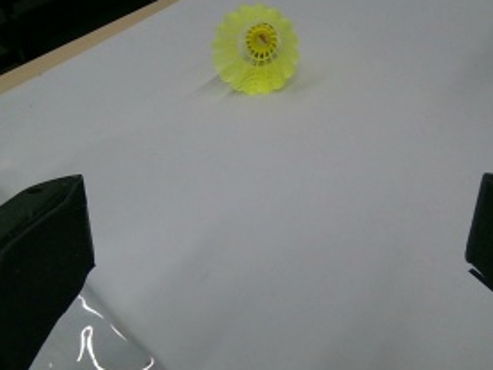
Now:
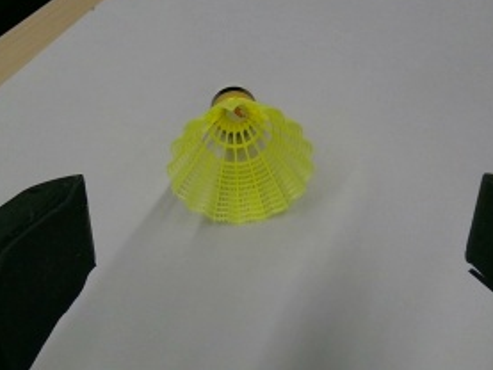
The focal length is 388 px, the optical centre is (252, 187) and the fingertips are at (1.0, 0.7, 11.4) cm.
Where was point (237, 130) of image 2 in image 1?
[261, 51]
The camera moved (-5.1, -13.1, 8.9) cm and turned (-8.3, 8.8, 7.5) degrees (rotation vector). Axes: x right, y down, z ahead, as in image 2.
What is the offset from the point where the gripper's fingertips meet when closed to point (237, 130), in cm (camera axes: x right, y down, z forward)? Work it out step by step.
Same point in image 1: (261, 51)
Lens distortion: small
Corrected for the turn = (261, 51) rotated by (8.3, -8.8, -7.5) degrees = (177, -14)
Shift in y = -14 − 130 = -144 px
Pixels from centre = -14 − 187 = -201 px
Depth = (focal length × move down − pixels from centre × move ahead) / shift = (388 × (-13.1) − (-201) × 8.9) / (-144) = (-5082.8 − (-1788.9)) / (-144) = -3293.9 / (-144) = 22.9 cm
Right of the camera = (x − centre x) × depth / focal length = (237 − 252) × 22.9 / 388 = -0.9 cm
Down from the camera = (y − centre y) × depth / focal length = (130 − 187) × 22.9 / 388 = -3.4 cm
From the fingertips = (right, down, depth) − fingertips = (-0.9, -3.4, 22.9) − (1.0, 0.7, 11.4) = (-1.9, -4.1, 11.5) cm
Between the fingers? no
